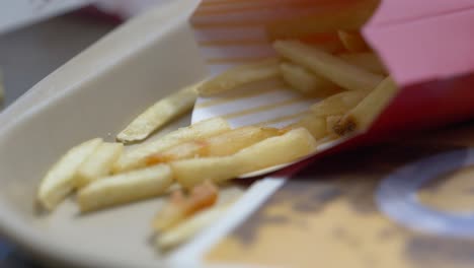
> Width of the french fry at (245, 158) please.
Approximately 0.009 m.
> Work out how far the french fry at (245, 158) is from the camera's viewpoint.
That's 0.444 m.
